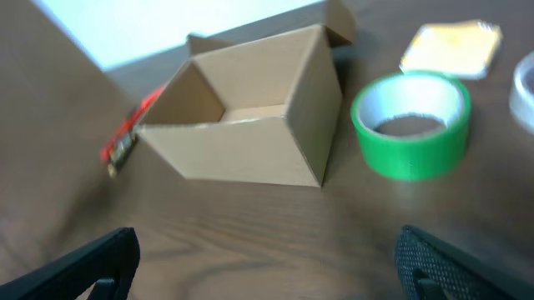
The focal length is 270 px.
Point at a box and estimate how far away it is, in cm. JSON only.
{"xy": [238, 122], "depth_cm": 21.6}
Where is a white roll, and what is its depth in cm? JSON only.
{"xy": [521, 94], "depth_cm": 21.3}
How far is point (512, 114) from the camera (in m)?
0.230
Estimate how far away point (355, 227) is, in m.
0.225
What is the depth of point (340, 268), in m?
0.209
